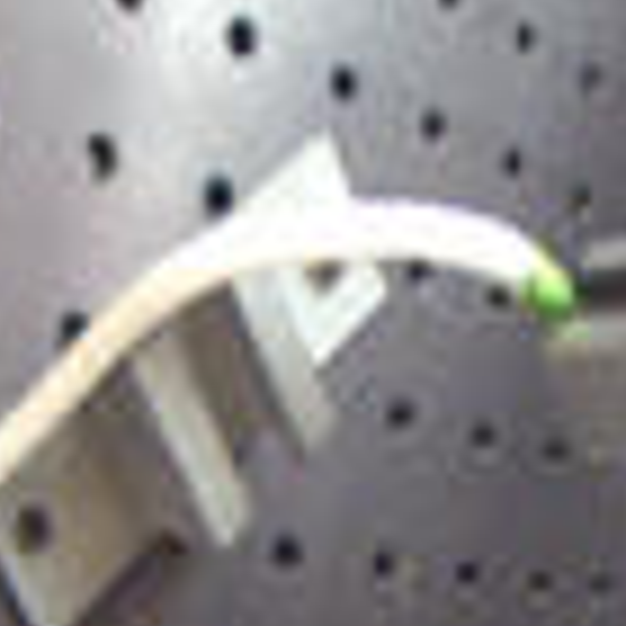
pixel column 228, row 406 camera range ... 7.0 inches
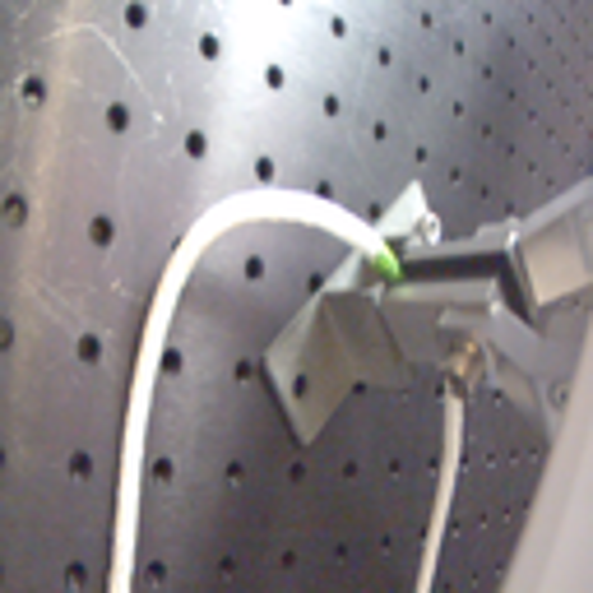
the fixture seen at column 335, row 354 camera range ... 6.8 inches
